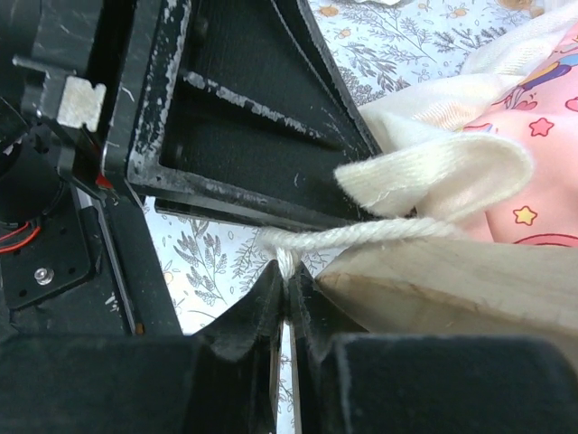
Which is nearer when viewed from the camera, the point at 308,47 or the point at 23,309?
the point at 308,47

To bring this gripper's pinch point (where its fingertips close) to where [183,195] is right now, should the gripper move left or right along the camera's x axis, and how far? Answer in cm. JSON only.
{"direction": "left", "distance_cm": 2.2}

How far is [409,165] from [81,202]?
1.090 ft

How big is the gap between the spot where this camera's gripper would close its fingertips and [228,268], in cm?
16.8

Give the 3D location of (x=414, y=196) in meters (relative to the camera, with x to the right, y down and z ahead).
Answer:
(0.032, -0.005, 0.100)

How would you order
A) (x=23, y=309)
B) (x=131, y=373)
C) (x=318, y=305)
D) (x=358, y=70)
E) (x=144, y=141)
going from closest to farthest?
(x=131, y=373) < (x=144, y=141) < (x=318, y=305) < (x=23, y=309) < (x=358, y=70)

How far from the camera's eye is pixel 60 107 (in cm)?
7.2

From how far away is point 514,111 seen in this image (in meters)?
0.127

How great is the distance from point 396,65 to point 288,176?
354mm

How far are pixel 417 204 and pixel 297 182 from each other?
0.104 ft

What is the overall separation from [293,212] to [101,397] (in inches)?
2.82

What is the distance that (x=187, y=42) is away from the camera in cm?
8.5

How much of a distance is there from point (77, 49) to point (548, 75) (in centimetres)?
15.8

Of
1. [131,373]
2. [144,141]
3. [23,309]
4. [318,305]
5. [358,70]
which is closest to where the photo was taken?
[131,373]

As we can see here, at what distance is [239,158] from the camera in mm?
95

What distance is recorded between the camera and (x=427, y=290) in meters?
0.080

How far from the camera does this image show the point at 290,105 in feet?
0.331

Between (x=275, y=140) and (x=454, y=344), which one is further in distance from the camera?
(x=275, y=140)

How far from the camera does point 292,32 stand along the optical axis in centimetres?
10.2

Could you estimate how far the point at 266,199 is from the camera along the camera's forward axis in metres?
0.094

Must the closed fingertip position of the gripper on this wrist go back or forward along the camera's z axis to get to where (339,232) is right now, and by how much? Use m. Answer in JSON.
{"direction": "back", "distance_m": 0.047}

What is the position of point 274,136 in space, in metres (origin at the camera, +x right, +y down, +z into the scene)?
(-0.004, -0.021, 0.100)

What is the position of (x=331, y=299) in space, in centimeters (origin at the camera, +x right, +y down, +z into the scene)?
(1.2, 2.4, 11.2)

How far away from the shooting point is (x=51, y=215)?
33.8 centimetres

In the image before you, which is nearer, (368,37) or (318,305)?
(318,305)

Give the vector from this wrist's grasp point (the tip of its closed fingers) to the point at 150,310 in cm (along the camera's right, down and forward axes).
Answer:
(-10.8, 5.3, 15.6)
